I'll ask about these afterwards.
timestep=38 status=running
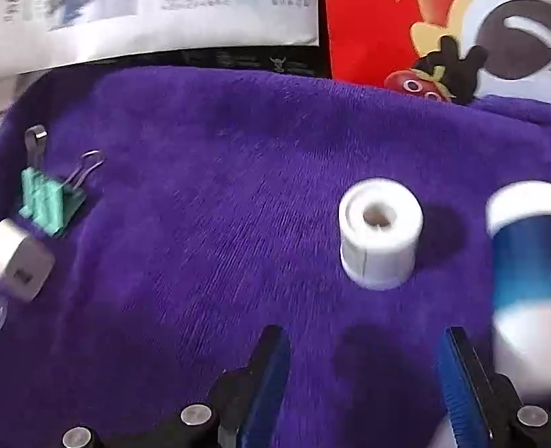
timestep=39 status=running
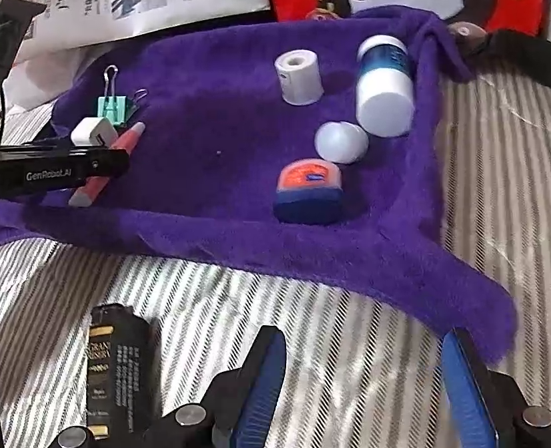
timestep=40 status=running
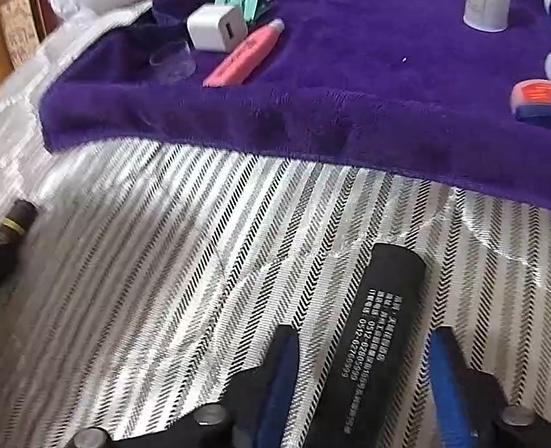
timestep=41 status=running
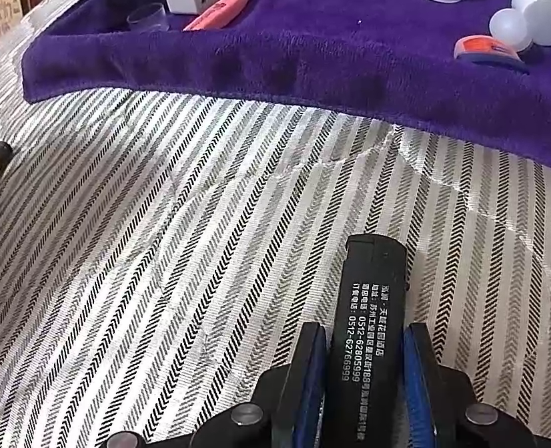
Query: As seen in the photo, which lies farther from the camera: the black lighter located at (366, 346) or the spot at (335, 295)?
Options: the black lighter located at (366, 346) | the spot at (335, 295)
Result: the spot at (335, 295)
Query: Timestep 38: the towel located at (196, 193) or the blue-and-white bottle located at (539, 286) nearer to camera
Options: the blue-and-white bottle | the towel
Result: the blue-and-white bottle
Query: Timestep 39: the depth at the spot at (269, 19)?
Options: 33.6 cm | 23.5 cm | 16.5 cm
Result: 33.6 cm
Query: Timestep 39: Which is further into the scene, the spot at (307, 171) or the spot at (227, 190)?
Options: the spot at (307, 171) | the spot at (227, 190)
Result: the spot at (227, 190)
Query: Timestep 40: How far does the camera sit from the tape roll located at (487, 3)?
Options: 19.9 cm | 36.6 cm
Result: 19.9 cm
